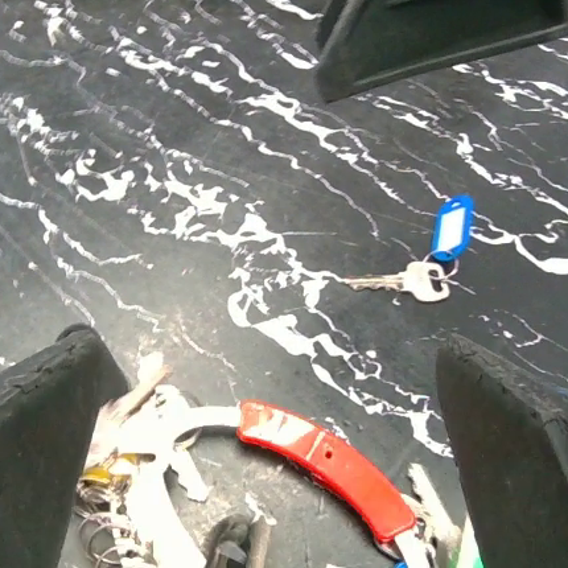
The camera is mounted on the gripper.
How far across, left or right, is the blue tag at x=457, y=212 from the jaws?
=> It comes to 0.104 meters to the right.
Which side would I find the small pale-headed key at x=414, y=279 on relative to my fingers, left or right?
=> Confirmed: right.
how far ahead along the gripper direction is the blue tag at x=457, y=212
=> It's 0.153 meters.
Would moving the gripper 0.05 meters in its pointing direction leave it still before the small pale-headed key at x=414, y=279? (yes/no)
=> Yes.
